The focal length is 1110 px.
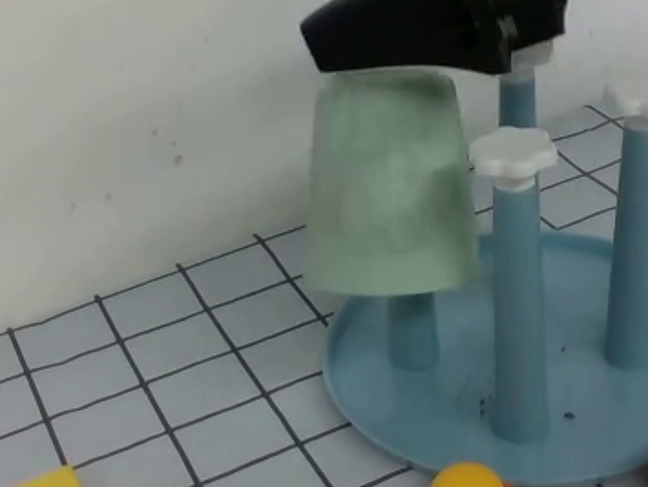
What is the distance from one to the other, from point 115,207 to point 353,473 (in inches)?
8.96

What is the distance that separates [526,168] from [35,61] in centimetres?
28.3

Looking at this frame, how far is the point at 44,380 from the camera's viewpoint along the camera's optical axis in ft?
1.913

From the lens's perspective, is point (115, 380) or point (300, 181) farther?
point (300, 181)

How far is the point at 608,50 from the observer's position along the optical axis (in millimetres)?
777

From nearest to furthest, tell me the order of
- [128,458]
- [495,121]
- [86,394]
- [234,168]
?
1. [128,458]
2. [86,394]
3. [234,168]
4. [495,121]

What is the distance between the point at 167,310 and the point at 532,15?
0.314 metres

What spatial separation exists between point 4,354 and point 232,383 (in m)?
0.134

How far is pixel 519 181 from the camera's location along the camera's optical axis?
425mm

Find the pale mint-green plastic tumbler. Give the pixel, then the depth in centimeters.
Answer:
(391, 185), 46.7 centimeters

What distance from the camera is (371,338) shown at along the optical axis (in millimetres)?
577

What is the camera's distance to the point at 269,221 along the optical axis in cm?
68.9

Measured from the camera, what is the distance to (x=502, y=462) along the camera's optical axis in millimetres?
481

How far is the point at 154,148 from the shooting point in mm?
632

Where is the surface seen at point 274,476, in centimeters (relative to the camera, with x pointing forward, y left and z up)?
(49.9, 2.2, -10.6)

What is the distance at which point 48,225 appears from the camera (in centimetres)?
61.9

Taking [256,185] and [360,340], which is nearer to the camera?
[360,340]

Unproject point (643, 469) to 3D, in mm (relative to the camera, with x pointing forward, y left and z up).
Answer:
(472, -137, -97)
